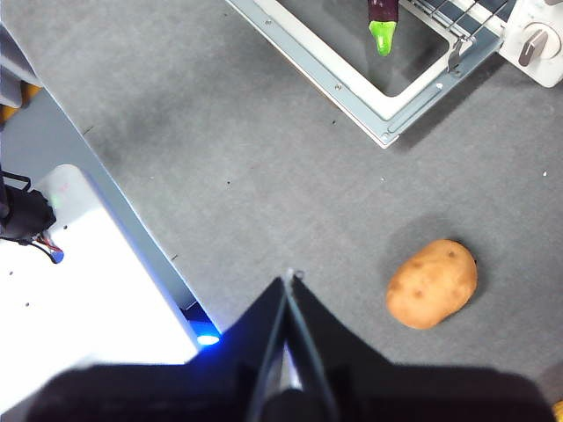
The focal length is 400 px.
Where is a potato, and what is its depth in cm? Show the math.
Pixel: (435, 283)
Opposite edges: (392, 315), (472, 255)
Size in the image = sqrt((472 - 392)^2 + (315 - 255)^2) = 100 px
Physical size ≈ 9.0 cm
Depth = focal length * physical size / size in the image = 400 * 9.0 / 100 = 36.0 cm
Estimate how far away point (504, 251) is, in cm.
39.4
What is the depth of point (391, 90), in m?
0.456
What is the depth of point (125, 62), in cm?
54.1
